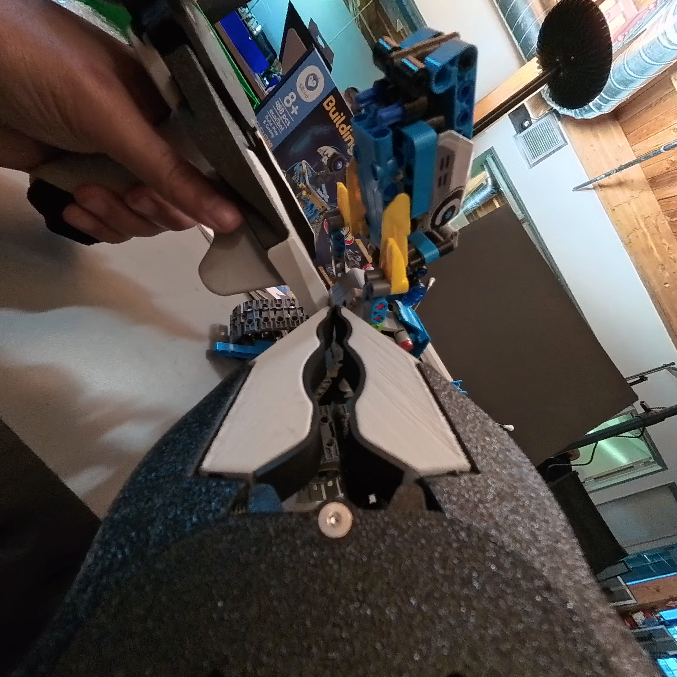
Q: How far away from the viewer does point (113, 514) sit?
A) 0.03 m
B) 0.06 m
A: B)
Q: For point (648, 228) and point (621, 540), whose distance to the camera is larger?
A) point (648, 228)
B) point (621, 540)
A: B)
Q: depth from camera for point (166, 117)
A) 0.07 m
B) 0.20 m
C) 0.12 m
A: C)
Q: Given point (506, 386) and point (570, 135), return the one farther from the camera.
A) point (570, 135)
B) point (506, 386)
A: A)
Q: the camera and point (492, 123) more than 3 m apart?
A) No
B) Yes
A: A)
